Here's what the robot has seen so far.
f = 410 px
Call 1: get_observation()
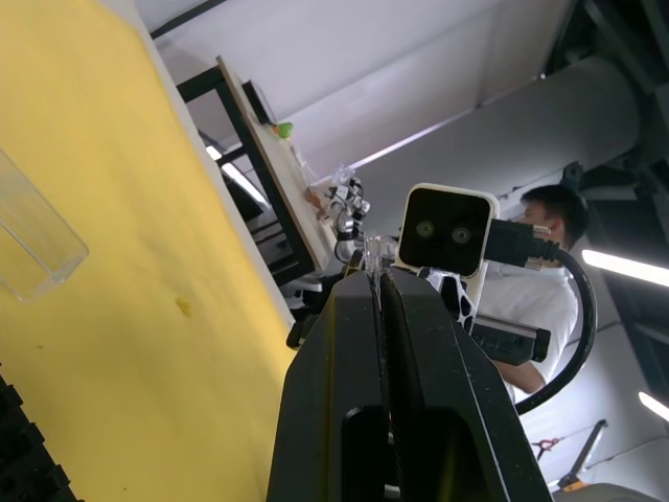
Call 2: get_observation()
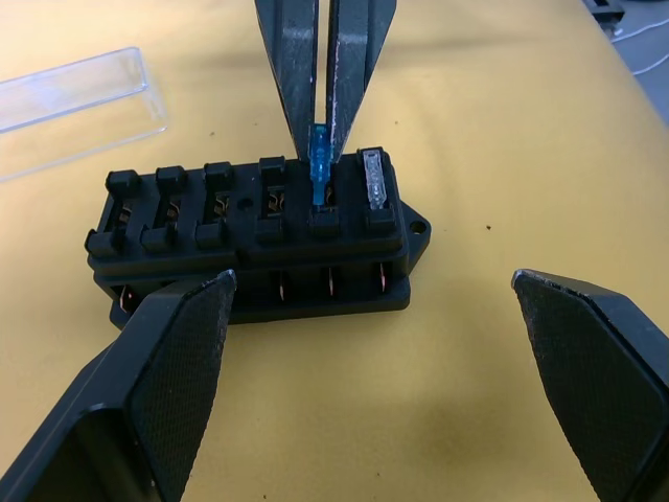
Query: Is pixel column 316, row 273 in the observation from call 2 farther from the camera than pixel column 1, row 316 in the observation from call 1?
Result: No
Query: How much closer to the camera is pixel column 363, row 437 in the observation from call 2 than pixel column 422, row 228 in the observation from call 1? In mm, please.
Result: 102 millimeters
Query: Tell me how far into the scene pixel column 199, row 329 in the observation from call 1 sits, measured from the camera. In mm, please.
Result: 356 millimeters
